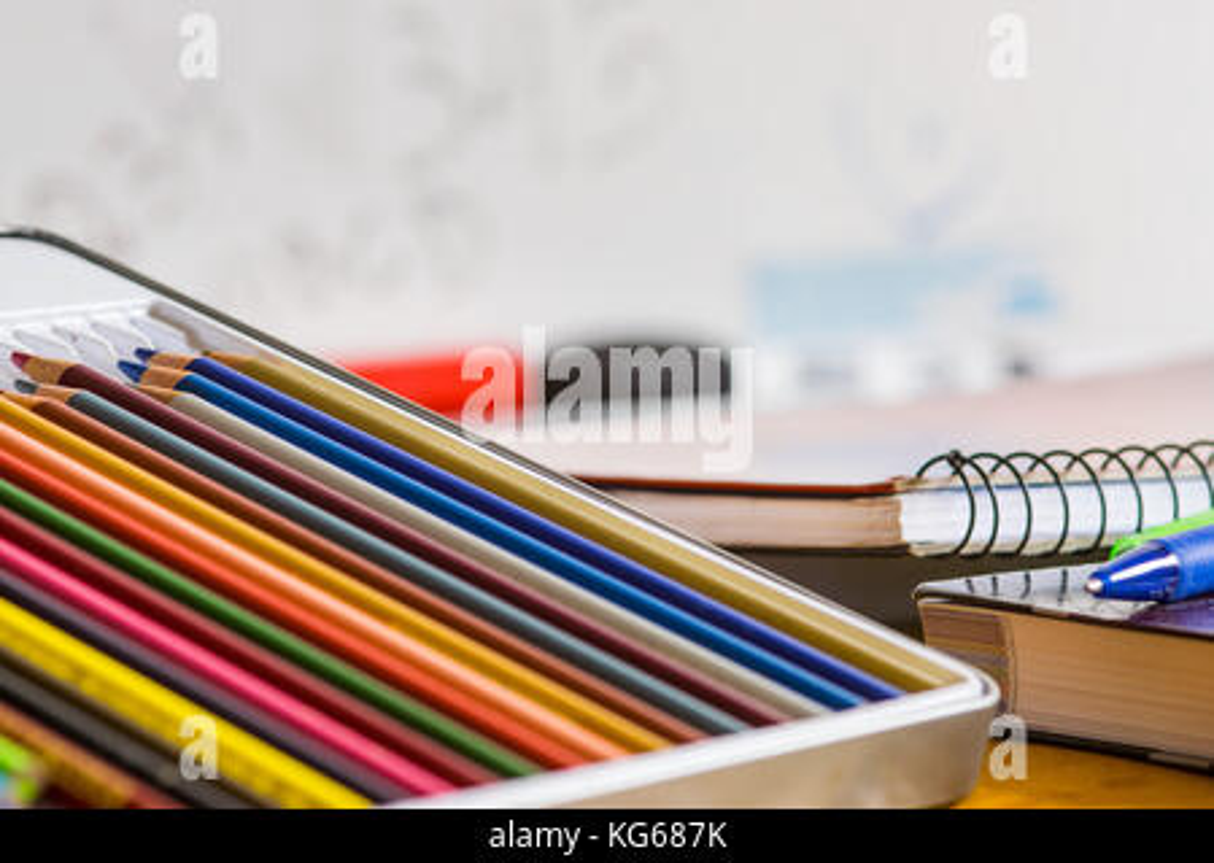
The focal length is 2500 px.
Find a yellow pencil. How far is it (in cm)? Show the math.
Position in the image: (597, 524)
Endpoints: (209, 351), (948, 680)
Span in the image = sqrt((948 - 209)^2 + (680 - 351)^2) = 809 px
True span ≈ 12.2 cm
Depth = focal length * true span / span in the image = 2500 * 12.2 / 809 = 37.7 cm
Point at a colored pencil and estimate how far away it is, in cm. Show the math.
Position in the image: (408, 540)
Endpoints: (36, 357), (802, 713)
Span in the image = sqrt((802 - 36)^2 + (713 - 357)^2) = 845 px
True span ≈ 12.8 cm
Depth = focal length * true span / span in the image = 2500 * 12.8 / 845 = 37.9 cm
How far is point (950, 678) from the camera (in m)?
0.34
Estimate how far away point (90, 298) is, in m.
0.43
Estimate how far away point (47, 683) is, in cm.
31.4
